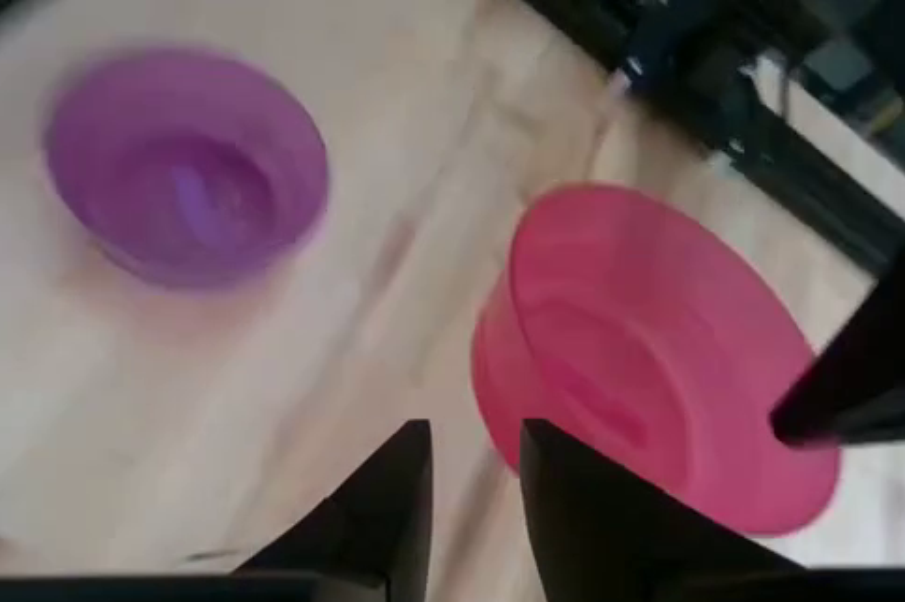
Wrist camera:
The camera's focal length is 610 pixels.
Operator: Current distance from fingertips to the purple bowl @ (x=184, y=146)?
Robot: 27.2 cm
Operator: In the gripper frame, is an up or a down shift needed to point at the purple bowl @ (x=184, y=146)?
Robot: up
